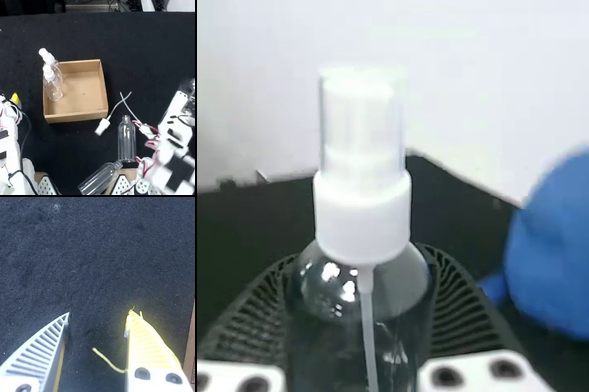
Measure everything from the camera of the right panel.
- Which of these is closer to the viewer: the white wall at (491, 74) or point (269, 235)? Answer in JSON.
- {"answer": "point (269, 235)"}
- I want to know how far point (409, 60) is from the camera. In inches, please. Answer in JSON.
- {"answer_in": 22.8}
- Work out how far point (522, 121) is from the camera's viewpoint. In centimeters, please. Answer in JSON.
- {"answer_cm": 48.4}
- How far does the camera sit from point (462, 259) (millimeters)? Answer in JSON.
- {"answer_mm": 344}
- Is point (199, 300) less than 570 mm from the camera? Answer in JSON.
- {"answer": true}
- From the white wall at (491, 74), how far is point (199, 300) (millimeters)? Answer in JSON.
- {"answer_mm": 424}
